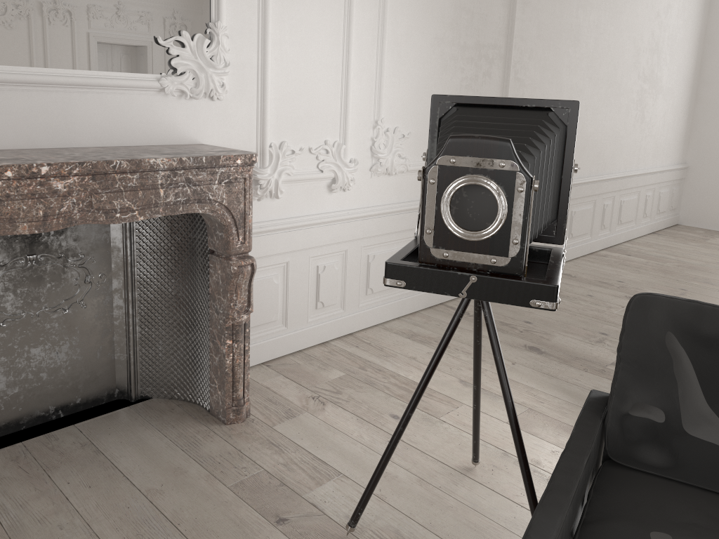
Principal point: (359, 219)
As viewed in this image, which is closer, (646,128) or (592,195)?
(592,195)

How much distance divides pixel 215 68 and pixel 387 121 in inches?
51.2

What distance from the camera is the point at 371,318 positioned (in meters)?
4.10

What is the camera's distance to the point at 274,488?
94.8 inches

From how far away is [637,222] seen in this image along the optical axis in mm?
7231

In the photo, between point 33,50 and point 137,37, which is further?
point 137,37

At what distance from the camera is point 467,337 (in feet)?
13.2

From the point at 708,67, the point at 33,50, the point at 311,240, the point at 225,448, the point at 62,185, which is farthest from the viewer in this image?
the point at 708,67

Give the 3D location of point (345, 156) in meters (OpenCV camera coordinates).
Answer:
(-0.08, -0.38, 3.67)

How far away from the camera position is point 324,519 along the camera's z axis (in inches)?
88.2

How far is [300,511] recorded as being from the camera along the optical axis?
2.28 metres

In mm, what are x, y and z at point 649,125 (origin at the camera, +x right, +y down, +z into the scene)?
(3269, -1068, 7006)

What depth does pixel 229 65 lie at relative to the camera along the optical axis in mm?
2985

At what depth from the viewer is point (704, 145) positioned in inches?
314

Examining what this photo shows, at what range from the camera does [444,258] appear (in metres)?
1.83

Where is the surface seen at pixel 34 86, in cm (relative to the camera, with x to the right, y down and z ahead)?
(-127, -52, 243)

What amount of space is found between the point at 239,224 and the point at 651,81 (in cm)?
582

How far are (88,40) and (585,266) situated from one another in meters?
4.83

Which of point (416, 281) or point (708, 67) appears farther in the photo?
point (708, 67)

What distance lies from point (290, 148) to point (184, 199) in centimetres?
102

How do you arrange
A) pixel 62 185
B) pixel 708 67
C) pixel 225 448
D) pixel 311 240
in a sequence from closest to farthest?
pixel 62 185 → pixel 225 448 → pixel 311 240 → pixel 708 67

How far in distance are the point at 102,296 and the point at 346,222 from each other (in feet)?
4.81

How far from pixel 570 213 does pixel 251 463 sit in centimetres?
435
